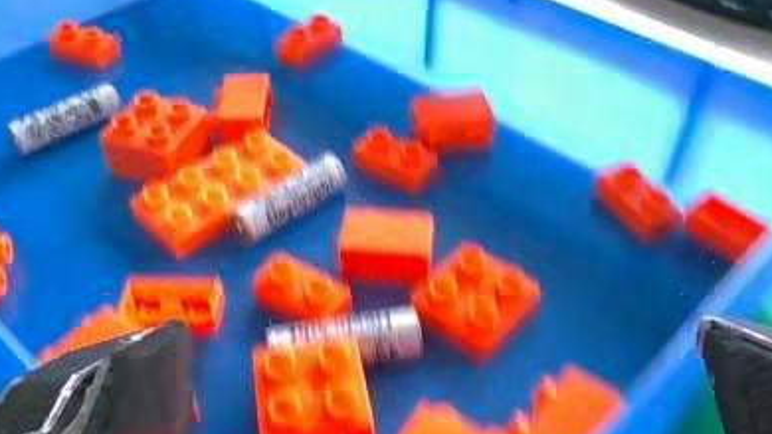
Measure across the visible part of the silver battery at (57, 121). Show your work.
Real size ≈ 4.4 cm
Edge pixels: (14, 140), (118, 95)
Size in pixels = √((118 − 14)² + (140 − 95)²) = 113 px
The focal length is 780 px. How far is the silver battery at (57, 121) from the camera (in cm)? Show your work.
Depth = focal length × real size ÷ size in pixels = 780 × 4.4 ÷ 113 = 30.4 cm
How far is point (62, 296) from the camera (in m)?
0.247
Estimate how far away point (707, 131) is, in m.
0.250
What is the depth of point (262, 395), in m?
0.207
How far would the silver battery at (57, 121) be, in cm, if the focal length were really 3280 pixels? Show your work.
Depth = focal length × real size ÷ size in pixels = 3280 × 4.4 ÷ 113 = 127.7 cm
